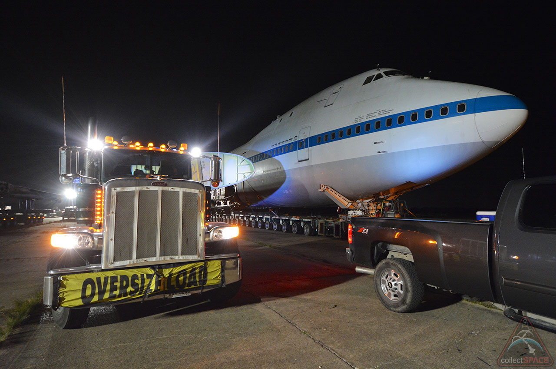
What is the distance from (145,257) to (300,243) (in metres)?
10.3

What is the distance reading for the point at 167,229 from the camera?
465cm

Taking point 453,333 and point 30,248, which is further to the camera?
point 30,248

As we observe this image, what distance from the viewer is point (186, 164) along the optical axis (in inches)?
246

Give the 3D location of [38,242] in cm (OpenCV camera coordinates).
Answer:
(-1227, 295, 1584)

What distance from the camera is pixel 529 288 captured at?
3393 mm

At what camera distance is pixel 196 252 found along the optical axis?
4852 millimetres

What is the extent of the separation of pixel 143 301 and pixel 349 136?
10125 millimetres

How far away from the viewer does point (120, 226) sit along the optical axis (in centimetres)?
438

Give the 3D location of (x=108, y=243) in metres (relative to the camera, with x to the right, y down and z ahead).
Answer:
(-2.35, 0.82, 4.27)

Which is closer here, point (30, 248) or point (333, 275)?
point (333, 275)

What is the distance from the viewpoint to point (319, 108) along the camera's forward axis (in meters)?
14.7

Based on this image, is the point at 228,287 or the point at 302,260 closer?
the point at 228,287

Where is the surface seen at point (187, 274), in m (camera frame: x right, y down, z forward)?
(-1.34, 1.33, 4.56)

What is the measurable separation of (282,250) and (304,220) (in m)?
5.89

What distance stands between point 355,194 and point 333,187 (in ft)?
3.71

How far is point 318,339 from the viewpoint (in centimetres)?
404

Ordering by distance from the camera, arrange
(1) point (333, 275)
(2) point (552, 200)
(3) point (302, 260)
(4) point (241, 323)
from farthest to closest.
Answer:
1. (3) point (302, 260)
2. (1) point (333, 275)
3. (4) point (241, 323)
4. (2) point (552, 200)

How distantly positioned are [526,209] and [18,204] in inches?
2399

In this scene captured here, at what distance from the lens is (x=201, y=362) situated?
11.4ft

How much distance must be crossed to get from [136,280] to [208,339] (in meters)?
1.26

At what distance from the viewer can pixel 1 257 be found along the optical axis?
35.8 feet

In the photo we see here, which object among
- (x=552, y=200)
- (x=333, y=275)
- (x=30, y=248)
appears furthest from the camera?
(x=30, y=248)
